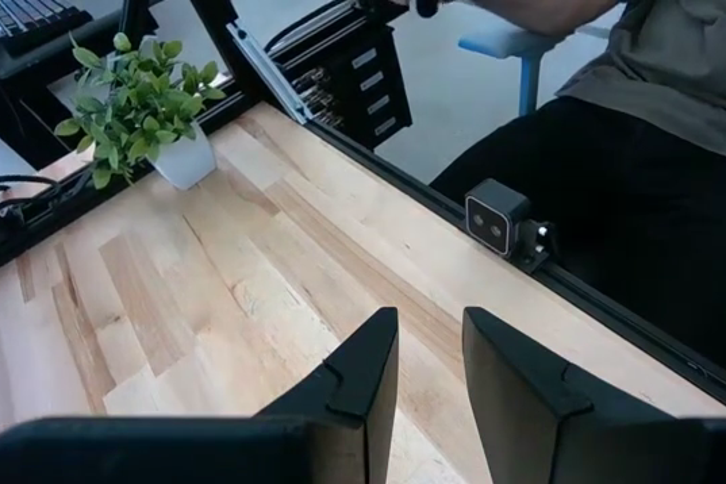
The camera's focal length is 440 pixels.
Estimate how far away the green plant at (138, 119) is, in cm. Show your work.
True size ≈ 14.5 cm
Edge pixels: (126, 179), (154, 42)
Size in the image = √((154 − 126)² + (179 − 42)²) = 140 px
Depth = focal length × true size ÷ size in the image = 440 × 14.5 ÷ 140 = 45.6 cm
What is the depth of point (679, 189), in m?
0.54
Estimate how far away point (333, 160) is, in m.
0.49
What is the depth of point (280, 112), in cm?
58.0
